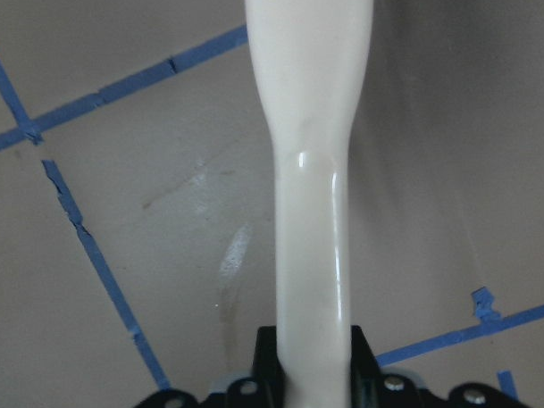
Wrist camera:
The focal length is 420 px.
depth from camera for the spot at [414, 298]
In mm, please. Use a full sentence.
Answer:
The spot at [414, 298] sits 295 millimeters from the camera.
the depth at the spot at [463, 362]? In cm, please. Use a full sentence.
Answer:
The range from the camera to the spot at [463, 362] is 30.7 centimeters.
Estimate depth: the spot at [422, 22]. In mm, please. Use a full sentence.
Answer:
The spot at [422, 22] has a depth from the camera of 247 millimeters.
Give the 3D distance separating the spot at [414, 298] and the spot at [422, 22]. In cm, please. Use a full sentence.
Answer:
The distance of the spot at [414, 298] from the spot at [422, 22] is about 18.3 centimeters.
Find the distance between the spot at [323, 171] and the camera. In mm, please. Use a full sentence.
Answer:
In camera coordinates, the spot at [323, 171] has a depth of 124 millimeters.
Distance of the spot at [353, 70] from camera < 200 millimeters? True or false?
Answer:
true
